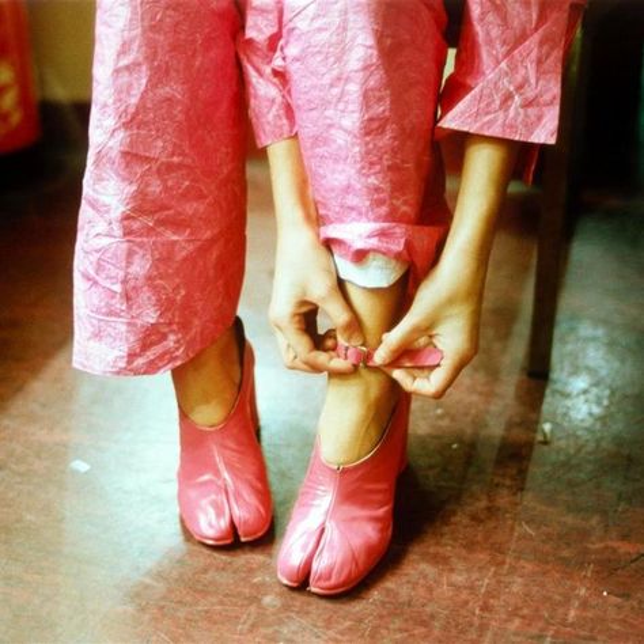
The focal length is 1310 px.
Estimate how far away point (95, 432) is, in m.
1.307
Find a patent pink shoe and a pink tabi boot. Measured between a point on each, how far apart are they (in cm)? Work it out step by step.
Patent pink shoe: pixel (224, 472), depth ≈ 117.0 cm
Pink tabi boot: pixel (348, 500), depth ≈ 113.1 cm
Difference in the image plane ≈ 11.1 cm
Depth difference = 117.0 - 113.1 = 3.9 cm
Distance = √(difference in the image plane² + depth difference²) = √(11.1² + 3.9²) = 11.8 cm
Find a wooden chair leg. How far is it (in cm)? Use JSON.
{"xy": [552, 228], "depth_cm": 134.8}
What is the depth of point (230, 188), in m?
1.096
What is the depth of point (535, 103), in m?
1.013
